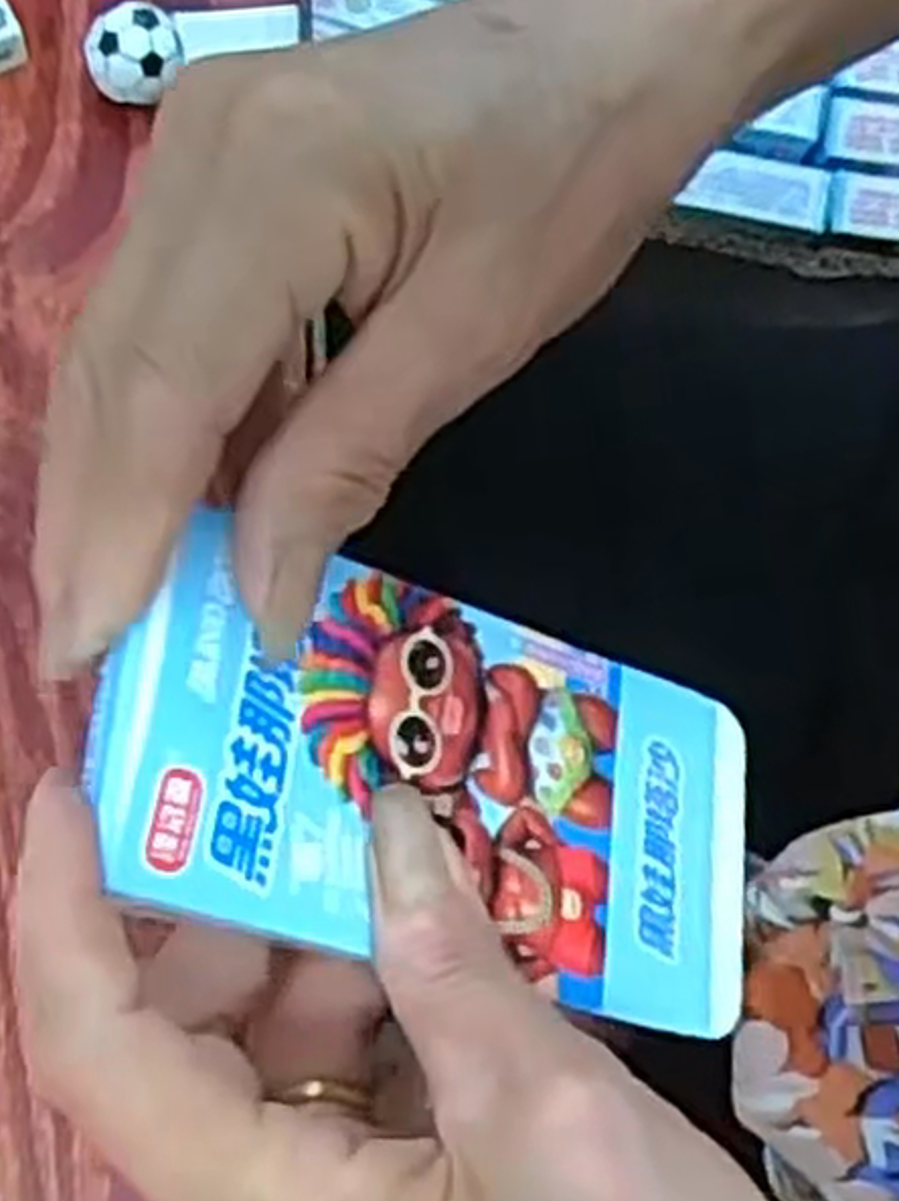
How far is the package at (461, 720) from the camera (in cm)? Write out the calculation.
Edges: (92, 698), (746, 858)
Actual size ~ 11.5 cm
Size in the image = sqrt((746 - 92)**2 + (858 - 698)**2) = 673 px
Focal length ~ 1450 px
Depth = focal length * actual size / size in the image = 1450 * 11.5 / 673 = 24.8 cm
